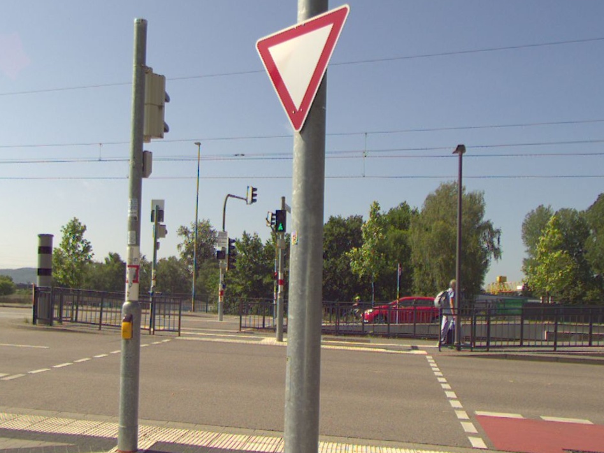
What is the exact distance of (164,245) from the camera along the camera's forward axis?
5.19m

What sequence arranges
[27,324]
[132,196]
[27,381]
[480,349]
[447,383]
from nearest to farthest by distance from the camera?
[132,196] → [27,381] → [447,383] → [480,349] → [27,324]

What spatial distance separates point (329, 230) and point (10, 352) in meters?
61.5

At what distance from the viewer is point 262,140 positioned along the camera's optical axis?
4539mm

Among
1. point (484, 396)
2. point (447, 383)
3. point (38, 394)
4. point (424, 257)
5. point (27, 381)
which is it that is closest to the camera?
point (38, 394)

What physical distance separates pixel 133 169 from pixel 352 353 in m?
8.89

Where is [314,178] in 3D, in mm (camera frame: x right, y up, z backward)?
(74, 323, -4514)

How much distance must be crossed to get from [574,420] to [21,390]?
6489mm

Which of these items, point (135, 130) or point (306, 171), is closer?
point (306, 171)

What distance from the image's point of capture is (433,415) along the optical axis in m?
7.31

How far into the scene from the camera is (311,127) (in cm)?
447

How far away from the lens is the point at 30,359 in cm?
951

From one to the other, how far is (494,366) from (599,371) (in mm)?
1958

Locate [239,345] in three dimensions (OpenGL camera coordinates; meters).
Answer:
(-1.36, -2.47, -13.40)

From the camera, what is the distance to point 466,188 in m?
73.5

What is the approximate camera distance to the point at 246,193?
3229 cm

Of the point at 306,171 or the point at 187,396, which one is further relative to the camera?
the point at 187,396

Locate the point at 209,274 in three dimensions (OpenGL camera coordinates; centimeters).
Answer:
(-1150, -572, -7723)

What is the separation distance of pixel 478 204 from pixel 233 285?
28.0m

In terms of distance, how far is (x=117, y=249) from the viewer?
5.01 m

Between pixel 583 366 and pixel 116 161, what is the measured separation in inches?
441

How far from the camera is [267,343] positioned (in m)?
14.2
